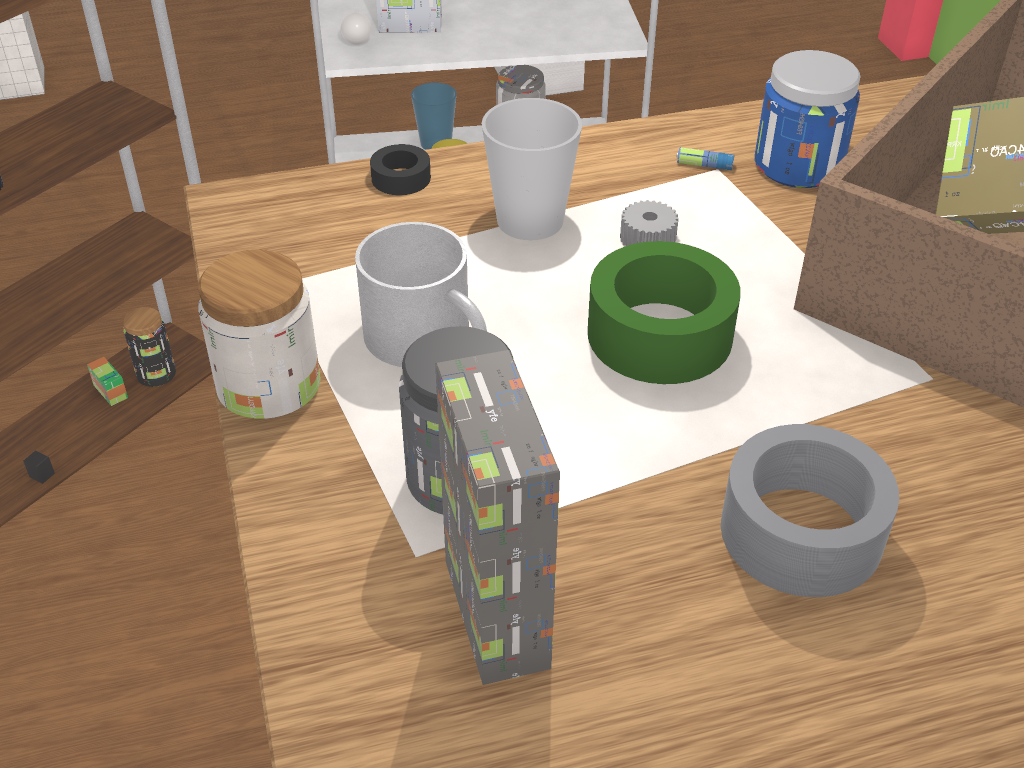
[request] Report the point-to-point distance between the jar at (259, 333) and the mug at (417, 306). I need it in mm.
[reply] 119
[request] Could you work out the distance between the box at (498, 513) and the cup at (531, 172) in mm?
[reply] 430
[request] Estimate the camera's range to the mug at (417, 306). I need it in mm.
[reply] 880
